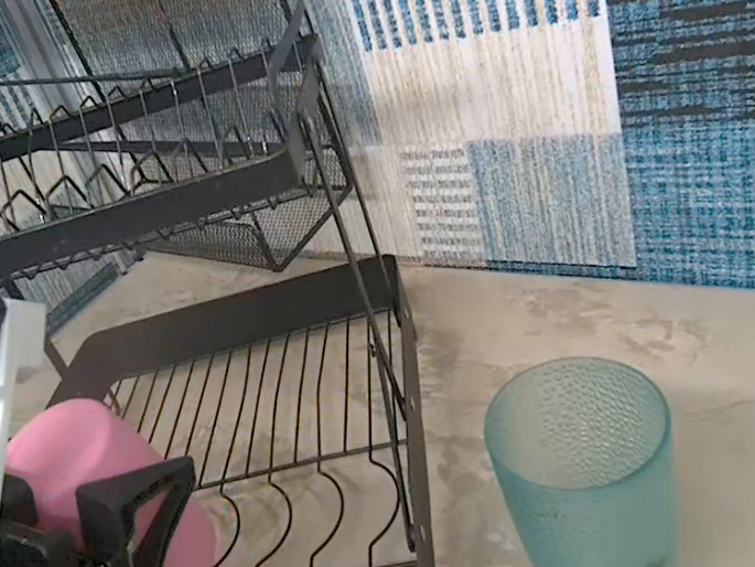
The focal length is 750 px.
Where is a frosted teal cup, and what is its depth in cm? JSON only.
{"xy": [581, 419], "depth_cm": 37.0}
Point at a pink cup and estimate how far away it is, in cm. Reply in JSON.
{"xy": [74, 447], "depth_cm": 34.4}
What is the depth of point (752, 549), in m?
0.38
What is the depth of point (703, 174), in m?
0.54
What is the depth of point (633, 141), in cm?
56.0
